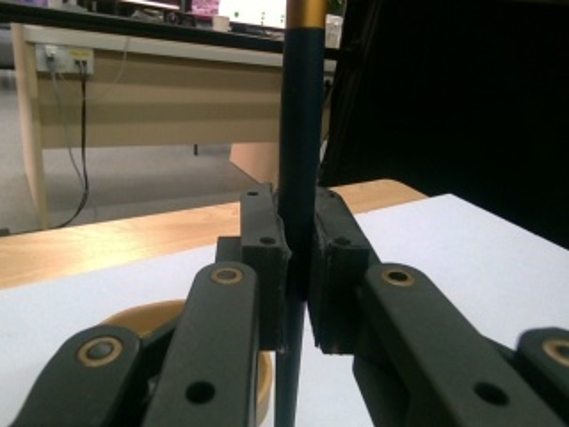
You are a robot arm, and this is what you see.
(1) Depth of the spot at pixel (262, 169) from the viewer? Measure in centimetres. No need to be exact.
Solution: Close to 216 cm.
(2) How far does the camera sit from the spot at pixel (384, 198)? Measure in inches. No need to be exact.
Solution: 23 in.
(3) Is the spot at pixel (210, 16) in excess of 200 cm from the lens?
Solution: Nope.
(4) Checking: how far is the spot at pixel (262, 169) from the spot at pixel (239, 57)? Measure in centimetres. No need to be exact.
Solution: About 73 cm, straight-line.
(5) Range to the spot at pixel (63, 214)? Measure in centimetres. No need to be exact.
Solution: That's 155 cm.
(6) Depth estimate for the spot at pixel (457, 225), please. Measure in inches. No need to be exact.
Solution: Around 20 in.
